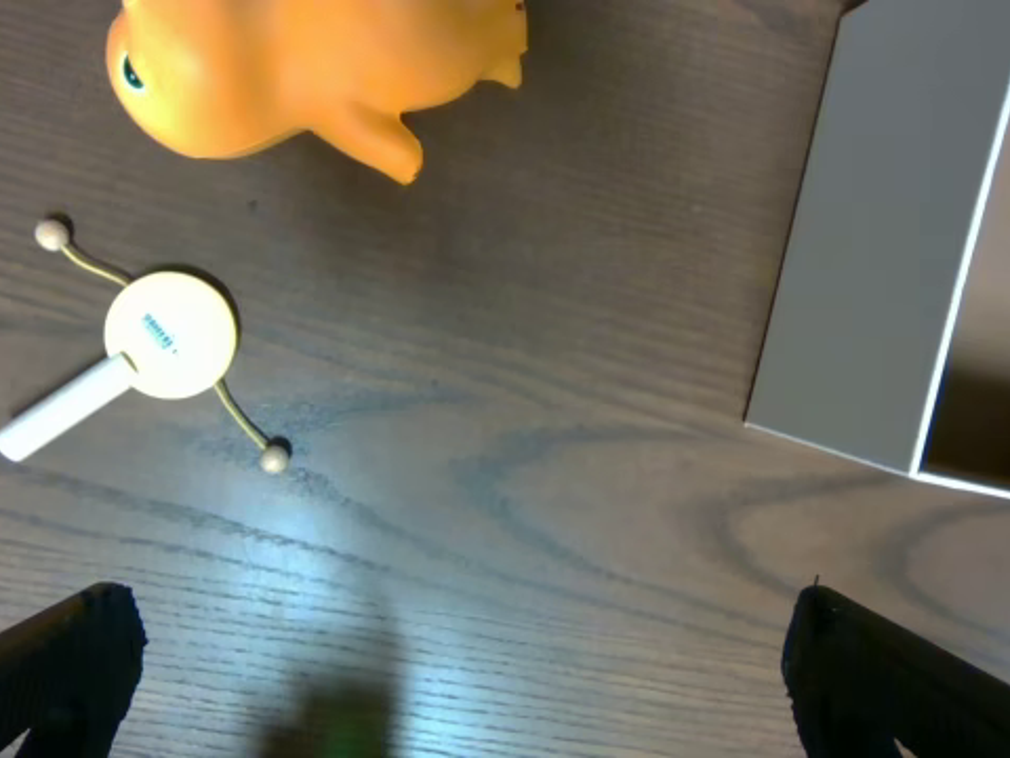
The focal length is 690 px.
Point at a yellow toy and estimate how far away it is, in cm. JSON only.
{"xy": [240, 72], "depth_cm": 21.3}
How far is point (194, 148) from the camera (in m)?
0.23
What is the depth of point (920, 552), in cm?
33.1
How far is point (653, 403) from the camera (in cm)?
30.6
